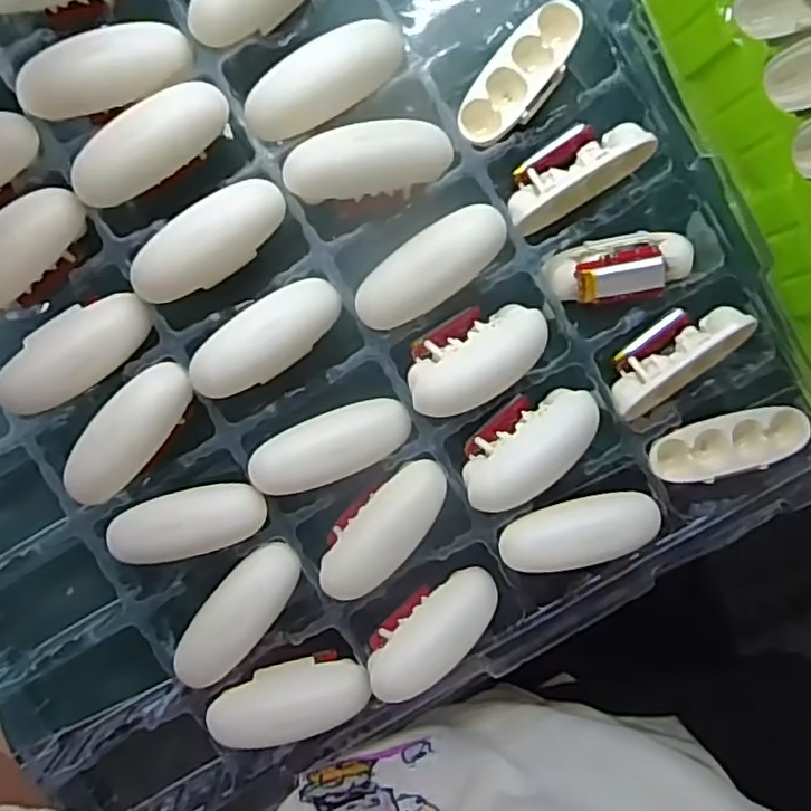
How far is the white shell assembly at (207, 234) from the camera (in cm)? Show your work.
Edge pixels: (136, 293), (281, 192)
Physical size ~ 7.0 cm
Size in pixels = sqrt((281 - 136)**2 + (293 - 192)**2) = 177 px
Focal length ~ 700 px
Distance = focal length * physical size / size in pixels = 700 * 7.0 / 177 = 27.7 cm
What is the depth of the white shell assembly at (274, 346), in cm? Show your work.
Edge pixels: (193, 387), (337, 291)
Physical size ~ 7.0 cm
Size in pixels = sqrt((337 - 193)**2 + (387 - 291)**2) = 173 px
Distance = focal length * physical size / size in pixels = 700 * 7.0 / 173 = 28.3 cm
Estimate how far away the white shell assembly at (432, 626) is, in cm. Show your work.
Edge pixels: (370, 685), (497, 588)
Physical size ~ 6.7 cm
Size in pixels = sqrt((497 - 370)**2 + (685 - 588)**2) = 160 px
Distance = focal length * physical size / size in pixels = 700 * 6.7 / 160 = 29.3 cm
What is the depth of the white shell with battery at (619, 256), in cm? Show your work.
Edge pixels: (545, 282), (693, 251)
Physical size ~ 6.3 cm
Size in pixels = sqrt((693 - 545)**2 + (282 - 251)**2) = 151 px
Distance = focal length * physical size / size in pixels = 700 * 6.3 / 151 = 29.2 cm
